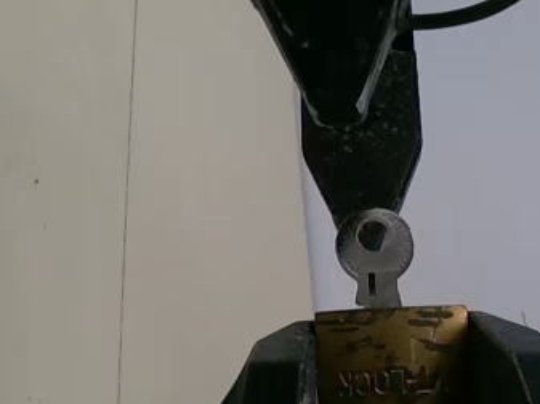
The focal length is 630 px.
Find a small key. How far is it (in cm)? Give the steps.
Pixel: (374, 239)
Edge pixels: (338, 258), (411, 258)
Apparent size = 411 - 338 = 73 px
Actual size ≈ 1.2 cm
Depth = focal length * actual size / apparent size = 630 * 1.2 / 73 = 10.4 cm
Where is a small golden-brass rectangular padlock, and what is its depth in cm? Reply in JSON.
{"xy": [391, 369], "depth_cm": 9.7}
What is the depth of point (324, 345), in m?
0.098
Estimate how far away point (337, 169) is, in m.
0.119
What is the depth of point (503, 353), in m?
0.081
